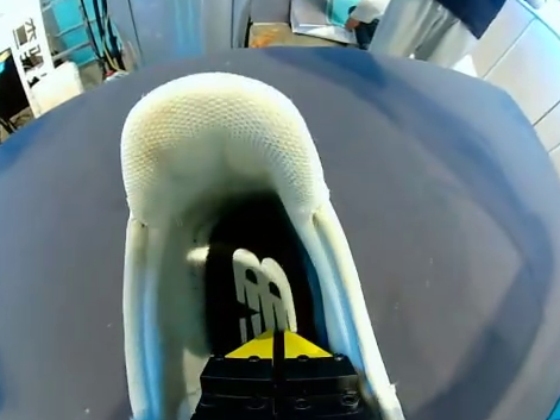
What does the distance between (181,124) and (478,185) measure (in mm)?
299

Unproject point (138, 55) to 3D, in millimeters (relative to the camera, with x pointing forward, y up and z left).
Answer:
(476, 404, 354)

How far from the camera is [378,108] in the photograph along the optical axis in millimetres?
235

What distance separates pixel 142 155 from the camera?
1.90 inches

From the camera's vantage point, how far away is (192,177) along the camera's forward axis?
0.203ft

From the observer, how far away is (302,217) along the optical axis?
2.63 inches

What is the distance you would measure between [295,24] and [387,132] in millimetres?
2048

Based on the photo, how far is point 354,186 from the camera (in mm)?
188

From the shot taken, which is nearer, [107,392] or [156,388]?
[156,388]

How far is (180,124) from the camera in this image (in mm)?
47

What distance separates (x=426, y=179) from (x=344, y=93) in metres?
0.118

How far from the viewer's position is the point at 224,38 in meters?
0.499

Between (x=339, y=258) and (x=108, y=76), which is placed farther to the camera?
(x=108, y=76)

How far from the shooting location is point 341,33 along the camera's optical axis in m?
1.694

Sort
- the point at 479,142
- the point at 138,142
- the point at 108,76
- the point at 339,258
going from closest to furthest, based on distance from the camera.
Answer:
the point at 138,142
the point at 339,258
the point at 479,142
the point at 108,76

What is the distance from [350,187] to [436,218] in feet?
0.282

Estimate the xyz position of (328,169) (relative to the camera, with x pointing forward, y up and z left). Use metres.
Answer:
(0.191, 0.032, -0.037)

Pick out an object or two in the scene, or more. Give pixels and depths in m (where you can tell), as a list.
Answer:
- padded heel collar (221,145): 0.055 m
- insole (258,294)
